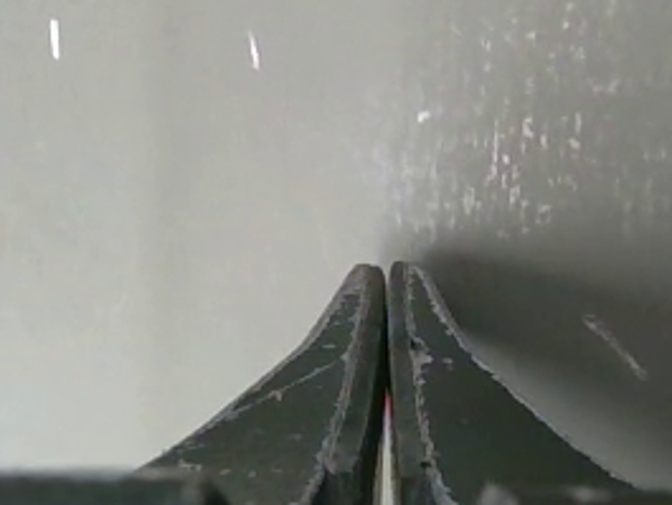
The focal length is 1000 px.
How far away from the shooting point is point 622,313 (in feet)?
0.419

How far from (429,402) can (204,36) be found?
0.102 metres

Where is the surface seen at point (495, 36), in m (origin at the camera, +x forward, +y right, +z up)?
(0.133, 0.022, 0.030)

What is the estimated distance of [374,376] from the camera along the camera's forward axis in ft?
0.348

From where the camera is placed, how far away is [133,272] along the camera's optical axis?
20.3 centimetres

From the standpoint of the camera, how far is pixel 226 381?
188 millimetres

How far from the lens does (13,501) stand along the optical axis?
0.116ft

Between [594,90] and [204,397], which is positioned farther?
[204,397]

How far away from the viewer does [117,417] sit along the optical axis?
21.7 centimetres

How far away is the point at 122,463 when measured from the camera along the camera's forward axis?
0.717 ft

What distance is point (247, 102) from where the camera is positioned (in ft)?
0.560

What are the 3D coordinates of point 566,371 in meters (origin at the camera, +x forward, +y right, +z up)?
(0.135, 0.032, -0.016)

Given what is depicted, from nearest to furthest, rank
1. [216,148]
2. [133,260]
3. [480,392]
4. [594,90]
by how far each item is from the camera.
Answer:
[480,392], [594,90], [216,148], [133,260]

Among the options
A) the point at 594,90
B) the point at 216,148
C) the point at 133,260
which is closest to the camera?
the point at 594,90

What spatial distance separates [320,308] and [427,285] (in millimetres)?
37

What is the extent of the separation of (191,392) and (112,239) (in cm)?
3.5

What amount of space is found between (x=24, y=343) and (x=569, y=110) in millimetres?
156

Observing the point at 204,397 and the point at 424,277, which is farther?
the point at 204,397

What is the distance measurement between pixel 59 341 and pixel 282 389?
141 millimetres

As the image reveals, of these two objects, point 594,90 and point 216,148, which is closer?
point 594,90

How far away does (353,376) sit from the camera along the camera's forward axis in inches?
3.98

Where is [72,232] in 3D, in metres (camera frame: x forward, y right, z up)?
(0.216, -0.056, 0.005)
